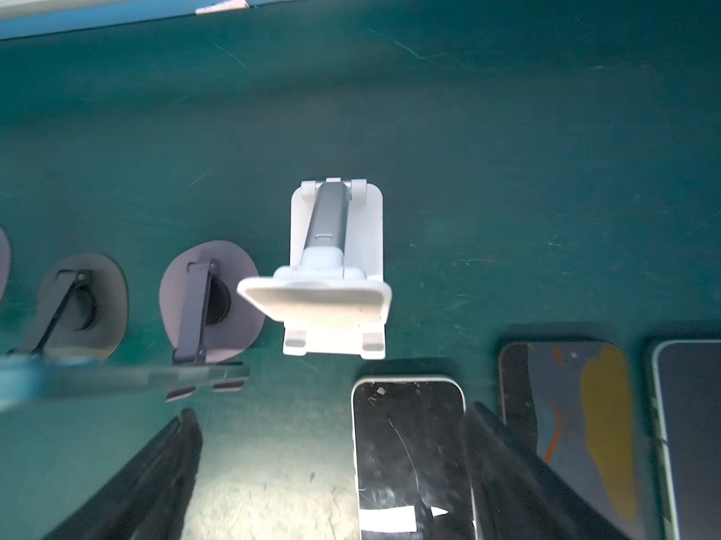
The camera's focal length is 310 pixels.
From the gripper's fingertips, is the white phone stand at (334, 272) at most 100 mm away in a straight line? Answer in JSON.
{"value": true}

are my fingertips left of the white-rimmed phone at (409, 451)? Answer in JSON.
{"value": true}

Imagine the robot picked up the white-rimmed phone at (409, 451) and placed it at the white phone stand at (334, 272). Would it have moved the object closer to the camera or farther from the camera? Answer in JSON.
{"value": "closer"}

To drag the white-rimmed phone at (409, 451) across to the white phone stand at (334, 272), does it go up or down in the image? Answer in JSON.
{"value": "up"}

